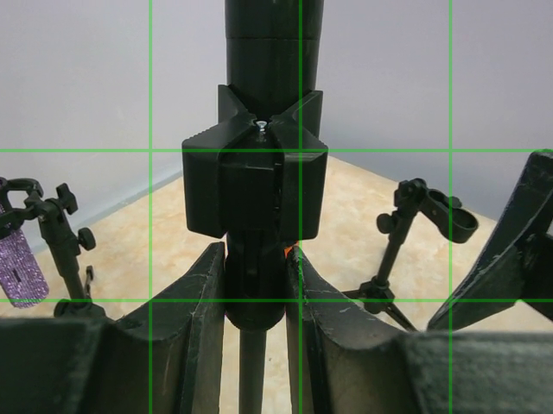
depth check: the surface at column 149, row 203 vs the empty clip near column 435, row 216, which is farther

surface at column 149, row 203

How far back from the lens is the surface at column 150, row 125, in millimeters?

634

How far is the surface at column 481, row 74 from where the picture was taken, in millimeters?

645

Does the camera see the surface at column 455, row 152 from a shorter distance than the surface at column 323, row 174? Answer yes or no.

No.

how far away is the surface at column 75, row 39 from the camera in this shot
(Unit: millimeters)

465

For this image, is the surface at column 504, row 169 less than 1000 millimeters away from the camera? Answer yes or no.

Yes.

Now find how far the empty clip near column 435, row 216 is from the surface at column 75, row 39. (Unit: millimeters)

481

